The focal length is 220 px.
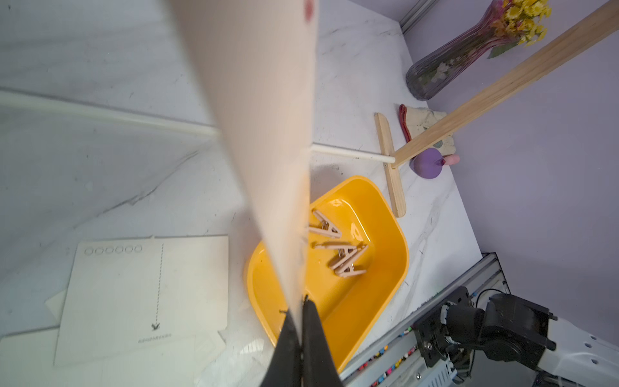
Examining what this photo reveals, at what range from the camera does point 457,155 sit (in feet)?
2.010

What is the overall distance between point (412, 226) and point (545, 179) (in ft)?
1.156

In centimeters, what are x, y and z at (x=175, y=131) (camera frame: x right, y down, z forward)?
(-16.8, -7.2, 28.2)

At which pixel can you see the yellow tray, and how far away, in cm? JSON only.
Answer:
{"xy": [392, 228], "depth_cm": 35.3}

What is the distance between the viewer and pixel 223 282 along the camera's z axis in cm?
26.3

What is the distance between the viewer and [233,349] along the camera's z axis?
25.1 cm

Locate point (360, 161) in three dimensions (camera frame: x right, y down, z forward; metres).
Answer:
(0.114, -0.056, 0.442)

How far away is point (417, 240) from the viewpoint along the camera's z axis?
467mm

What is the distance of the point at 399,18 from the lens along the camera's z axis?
0.704m

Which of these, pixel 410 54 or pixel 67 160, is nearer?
pixel 67 160

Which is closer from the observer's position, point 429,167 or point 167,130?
point 167,130

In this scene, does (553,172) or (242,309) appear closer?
(242,309)

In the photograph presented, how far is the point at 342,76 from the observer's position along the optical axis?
483 millimetres

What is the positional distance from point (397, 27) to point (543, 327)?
2.515 ft

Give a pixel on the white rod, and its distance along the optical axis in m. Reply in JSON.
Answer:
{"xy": [100, 116], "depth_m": 0.246}

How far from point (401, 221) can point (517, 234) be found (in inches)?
14.74

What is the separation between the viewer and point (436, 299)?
0.446m

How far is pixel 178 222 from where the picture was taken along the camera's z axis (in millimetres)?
258

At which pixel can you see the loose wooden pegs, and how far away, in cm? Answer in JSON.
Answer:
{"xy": [348, 260], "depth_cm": 34.5}

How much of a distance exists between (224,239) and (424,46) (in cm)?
80.7
